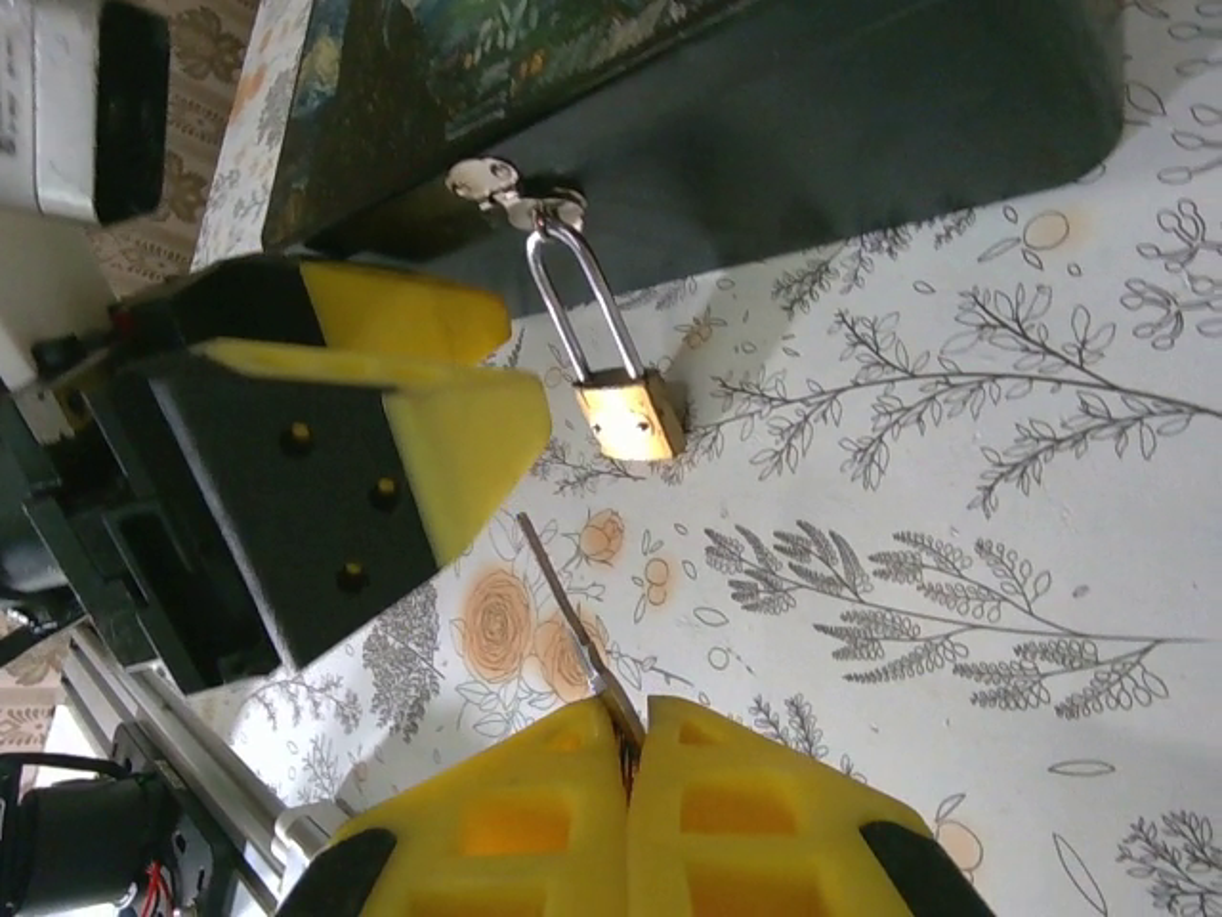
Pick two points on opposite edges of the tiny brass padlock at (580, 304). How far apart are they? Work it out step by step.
Actual span: about 7.8 cm
Opposite edges: (537, 214), (654, 461)
Span in pixels = sqrt((654 - 537)^2 + (461 - 214)^2) = 273 px
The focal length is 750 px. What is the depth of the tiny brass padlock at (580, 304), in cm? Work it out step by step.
Distance from the camera = focal length * actual span / span in pixels = 750 * 7.8 / 273 = 21.4 cm
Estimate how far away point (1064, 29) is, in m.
0.125
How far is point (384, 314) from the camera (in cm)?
22.5
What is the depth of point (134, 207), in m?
0.163
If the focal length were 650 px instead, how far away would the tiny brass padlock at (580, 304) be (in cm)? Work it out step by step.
Distance from the camera = focal length * actual span / span in pixels = 650 * 7.8 / 273 = 18.6 cm
